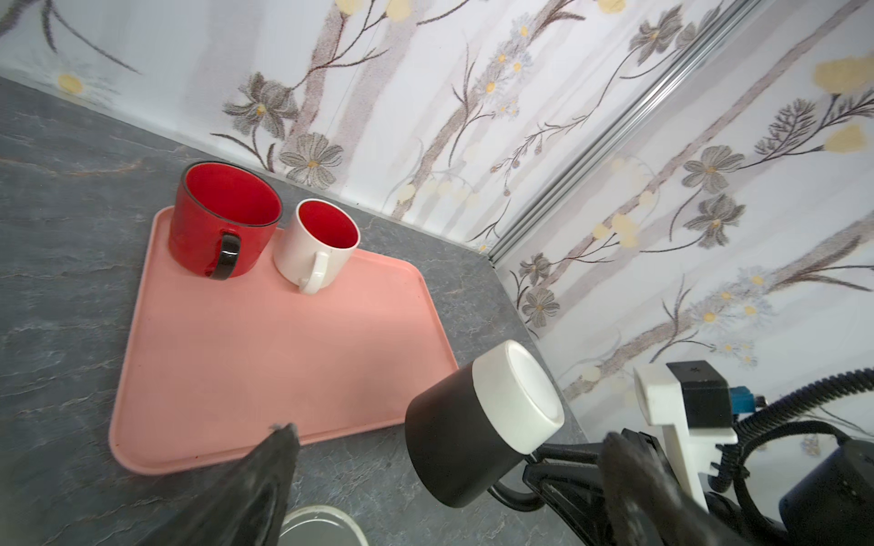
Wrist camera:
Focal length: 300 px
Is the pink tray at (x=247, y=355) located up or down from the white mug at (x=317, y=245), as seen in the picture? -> Down
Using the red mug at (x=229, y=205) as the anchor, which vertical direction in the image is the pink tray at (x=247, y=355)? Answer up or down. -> Down
